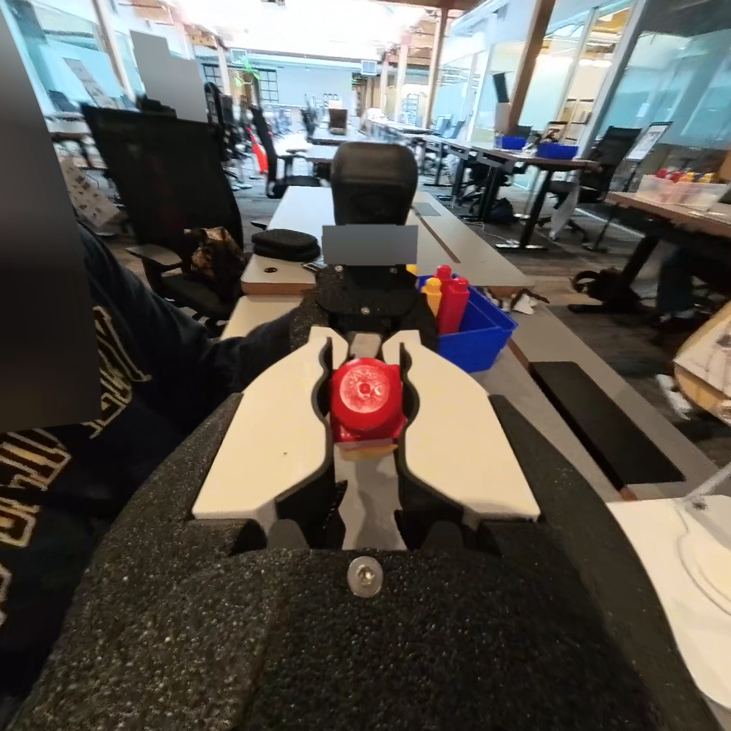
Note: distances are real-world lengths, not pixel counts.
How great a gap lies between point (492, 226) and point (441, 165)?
65.98 inches

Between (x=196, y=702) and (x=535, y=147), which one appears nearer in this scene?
(x=196, y=702)

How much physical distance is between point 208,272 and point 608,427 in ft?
4.206

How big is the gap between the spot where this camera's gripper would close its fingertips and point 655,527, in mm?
446

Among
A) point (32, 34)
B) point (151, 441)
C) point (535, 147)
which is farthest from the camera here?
point (32, 34)

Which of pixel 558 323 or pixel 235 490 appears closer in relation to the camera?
pixel 235 490

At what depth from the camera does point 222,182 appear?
1.334 m

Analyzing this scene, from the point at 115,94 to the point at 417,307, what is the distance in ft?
20.897

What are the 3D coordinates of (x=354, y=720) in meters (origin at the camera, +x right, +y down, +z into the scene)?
(-0.001, 0.042, 0.036)

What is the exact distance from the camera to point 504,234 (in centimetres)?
361.2

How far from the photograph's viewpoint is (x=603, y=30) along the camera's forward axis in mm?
4364

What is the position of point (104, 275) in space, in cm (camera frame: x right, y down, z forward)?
(-24.1, -8.4, 28.4)

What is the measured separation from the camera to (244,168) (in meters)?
4.940

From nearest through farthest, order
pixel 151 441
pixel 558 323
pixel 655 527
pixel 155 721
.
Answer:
pixel 155 721
pixel 151 441
pixel 655 527
pixel 558 323

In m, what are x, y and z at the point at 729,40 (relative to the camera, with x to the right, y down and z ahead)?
(3.666, -3.279, 3.091)

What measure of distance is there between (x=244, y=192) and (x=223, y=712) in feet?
17.169

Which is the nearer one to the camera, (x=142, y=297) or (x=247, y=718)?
(x=247, y=718)

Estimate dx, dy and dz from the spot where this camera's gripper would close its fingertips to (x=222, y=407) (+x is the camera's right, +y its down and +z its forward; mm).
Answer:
(-41, 22, -55)

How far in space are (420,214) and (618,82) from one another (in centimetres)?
540.1

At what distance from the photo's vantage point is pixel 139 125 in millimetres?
1091

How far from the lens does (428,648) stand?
0.041 m

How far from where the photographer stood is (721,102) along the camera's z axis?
10.386ft

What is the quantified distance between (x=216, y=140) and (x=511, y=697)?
1.710 metres

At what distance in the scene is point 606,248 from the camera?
3430 mm

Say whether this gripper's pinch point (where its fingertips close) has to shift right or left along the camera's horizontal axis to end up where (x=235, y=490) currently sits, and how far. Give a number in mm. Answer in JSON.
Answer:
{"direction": "left", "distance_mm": 28}

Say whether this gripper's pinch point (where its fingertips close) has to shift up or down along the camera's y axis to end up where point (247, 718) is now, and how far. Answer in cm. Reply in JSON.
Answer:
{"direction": "down", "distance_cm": 5.2}

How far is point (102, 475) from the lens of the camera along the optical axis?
0.830ft
